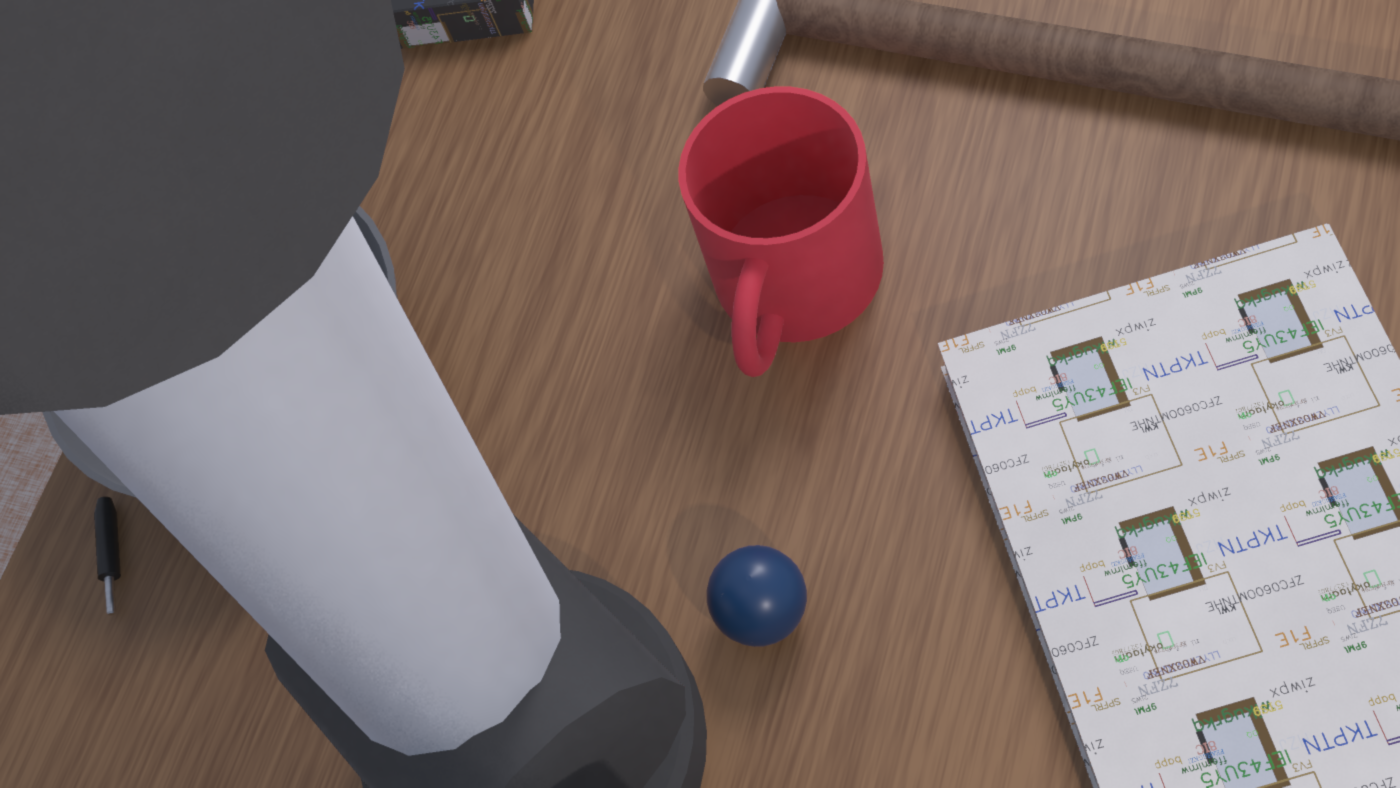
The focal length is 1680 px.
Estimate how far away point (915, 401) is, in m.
0.71
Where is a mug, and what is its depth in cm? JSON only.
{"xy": [781, 190], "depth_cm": 76.2}
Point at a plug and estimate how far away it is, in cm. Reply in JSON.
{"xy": [107, 549], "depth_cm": 74.3}
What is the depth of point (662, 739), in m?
0.60
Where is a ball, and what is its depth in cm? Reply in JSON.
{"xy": [756, 595], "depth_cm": 64.6}
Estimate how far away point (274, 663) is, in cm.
58.9
